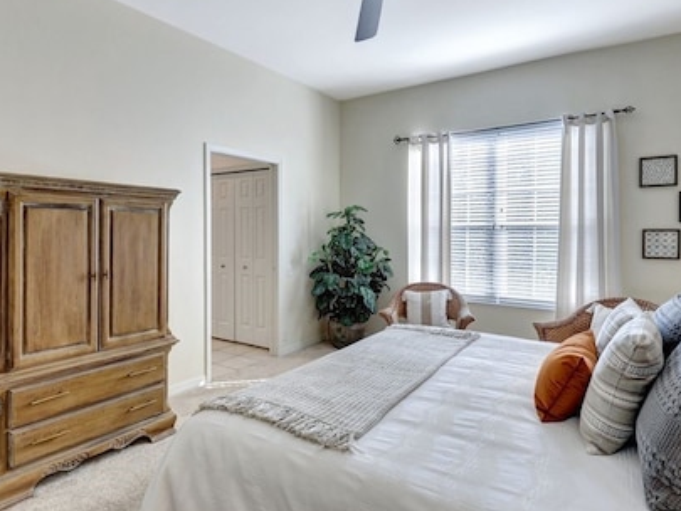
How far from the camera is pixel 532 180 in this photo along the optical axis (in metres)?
4.32

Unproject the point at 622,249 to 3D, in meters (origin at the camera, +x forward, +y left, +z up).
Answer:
(3.98, -2.44, 0.07)

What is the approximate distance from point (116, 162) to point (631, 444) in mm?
3264

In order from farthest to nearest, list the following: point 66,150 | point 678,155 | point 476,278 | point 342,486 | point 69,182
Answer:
1. point 476,278
2. point 678,155
3. point 66,150
4. point 69,182
5. point 342,486

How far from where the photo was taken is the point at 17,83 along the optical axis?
254cm

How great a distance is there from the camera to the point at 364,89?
5008mm

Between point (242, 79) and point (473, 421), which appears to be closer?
point (473, 421)

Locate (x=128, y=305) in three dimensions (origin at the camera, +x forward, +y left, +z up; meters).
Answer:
(2.70, 1.32, -0.30)

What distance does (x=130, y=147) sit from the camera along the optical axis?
3.17 metres

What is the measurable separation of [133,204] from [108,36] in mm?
1321

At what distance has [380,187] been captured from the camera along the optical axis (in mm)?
5182

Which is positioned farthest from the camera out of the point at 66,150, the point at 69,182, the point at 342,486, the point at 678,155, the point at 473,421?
the point at 678,155

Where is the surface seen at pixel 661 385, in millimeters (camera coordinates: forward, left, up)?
(1335, -910, -364)

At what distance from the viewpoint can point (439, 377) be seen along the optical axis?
2.16 metres

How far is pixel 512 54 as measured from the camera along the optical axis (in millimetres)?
4032

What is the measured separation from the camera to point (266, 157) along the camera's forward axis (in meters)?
4.37

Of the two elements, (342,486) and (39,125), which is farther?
(39,125)

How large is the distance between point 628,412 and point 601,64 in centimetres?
362

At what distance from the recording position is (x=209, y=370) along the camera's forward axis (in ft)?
12.6

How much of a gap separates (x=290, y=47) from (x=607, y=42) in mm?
2745

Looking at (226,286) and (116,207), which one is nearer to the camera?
(116,207)

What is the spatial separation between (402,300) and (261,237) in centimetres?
168

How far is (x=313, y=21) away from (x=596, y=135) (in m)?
2.65
